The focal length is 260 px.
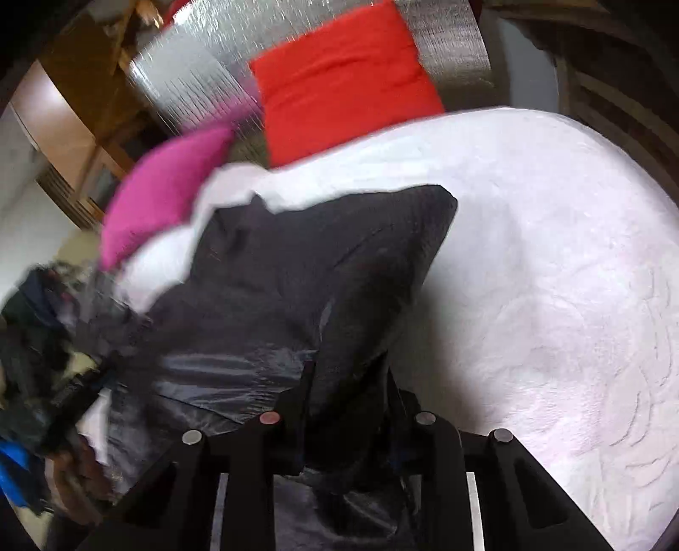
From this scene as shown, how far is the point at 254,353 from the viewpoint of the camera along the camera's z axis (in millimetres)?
183

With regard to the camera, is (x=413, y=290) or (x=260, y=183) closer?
(x=413, y=290)

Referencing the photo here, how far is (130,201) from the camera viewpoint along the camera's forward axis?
408mm

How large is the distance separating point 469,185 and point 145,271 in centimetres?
64.4

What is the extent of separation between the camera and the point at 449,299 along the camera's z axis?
0.538ft

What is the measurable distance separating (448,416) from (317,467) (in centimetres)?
8.0

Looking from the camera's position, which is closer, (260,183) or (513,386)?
(513,386)

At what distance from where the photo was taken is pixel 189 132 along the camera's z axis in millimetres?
624

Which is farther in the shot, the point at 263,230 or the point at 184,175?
the point at 184,175

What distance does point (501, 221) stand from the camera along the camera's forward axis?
0.178 metres

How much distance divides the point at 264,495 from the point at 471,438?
66 millimetres

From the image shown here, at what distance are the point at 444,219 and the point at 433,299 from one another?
2.18 inches

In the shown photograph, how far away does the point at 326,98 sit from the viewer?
1.335 feet

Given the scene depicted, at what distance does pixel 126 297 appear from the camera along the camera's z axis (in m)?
0.539

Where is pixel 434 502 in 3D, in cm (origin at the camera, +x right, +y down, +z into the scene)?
(2.2, 5.0, 4.6)

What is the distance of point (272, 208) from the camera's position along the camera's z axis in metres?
0.364

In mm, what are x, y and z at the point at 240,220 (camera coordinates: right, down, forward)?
(-146, -107, 339)

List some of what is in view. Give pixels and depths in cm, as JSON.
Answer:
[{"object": "white cover", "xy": [530, 263], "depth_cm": 14.8}]
